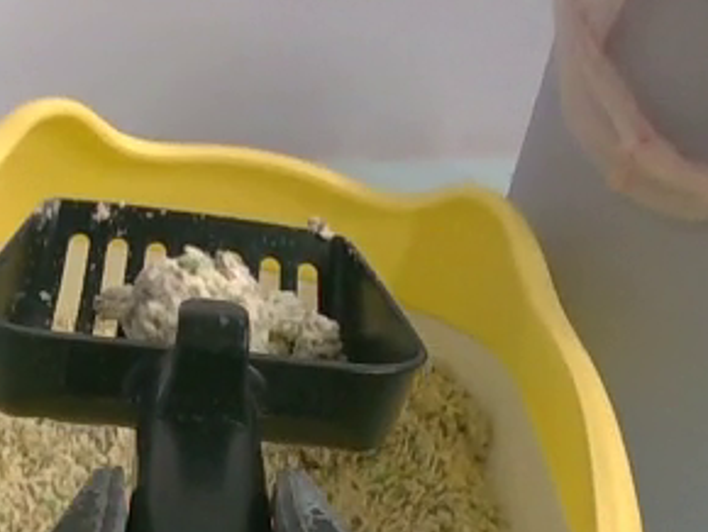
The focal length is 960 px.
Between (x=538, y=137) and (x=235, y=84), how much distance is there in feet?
1.183

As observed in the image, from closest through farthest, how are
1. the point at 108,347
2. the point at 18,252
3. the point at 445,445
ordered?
the point at 108,347 < the point at 18,252 < the point at 445,445

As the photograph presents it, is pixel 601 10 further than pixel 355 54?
No

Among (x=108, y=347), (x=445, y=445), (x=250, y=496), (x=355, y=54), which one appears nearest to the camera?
(x=250, y=496)

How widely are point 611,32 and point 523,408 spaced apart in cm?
15.1

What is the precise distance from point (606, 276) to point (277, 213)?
14.0 centimetres

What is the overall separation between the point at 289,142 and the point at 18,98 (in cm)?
23.7

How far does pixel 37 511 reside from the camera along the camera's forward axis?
360 mm

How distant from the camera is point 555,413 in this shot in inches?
13.54

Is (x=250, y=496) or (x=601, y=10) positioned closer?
(x=250, y=496)

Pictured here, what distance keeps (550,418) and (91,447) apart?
0.626ft

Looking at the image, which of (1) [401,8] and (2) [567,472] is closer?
(2) [567,472]

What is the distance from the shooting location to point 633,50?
1.210ft

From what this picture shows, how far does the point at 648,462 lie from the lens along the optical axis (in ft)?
1.381

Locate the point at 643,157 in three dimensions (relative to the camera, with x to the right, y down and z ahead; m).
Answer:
(0.102, -0.038, 0.364)

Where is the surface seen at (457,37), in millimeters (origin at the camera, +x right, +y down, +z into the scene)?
(85, -192, 853)

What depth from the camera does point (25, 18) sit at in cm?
62.5

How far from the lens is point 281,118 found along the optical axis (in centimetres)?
79.0

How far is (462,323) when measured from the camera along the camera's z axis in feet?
1.490

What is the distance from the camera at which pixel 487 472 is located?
0.426 metres

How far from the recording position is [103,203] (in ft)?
0.925

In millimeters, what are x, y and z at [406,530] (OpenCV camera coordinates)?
(21, 108, 388)

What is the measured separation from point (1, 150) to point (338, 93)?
0.478 meters
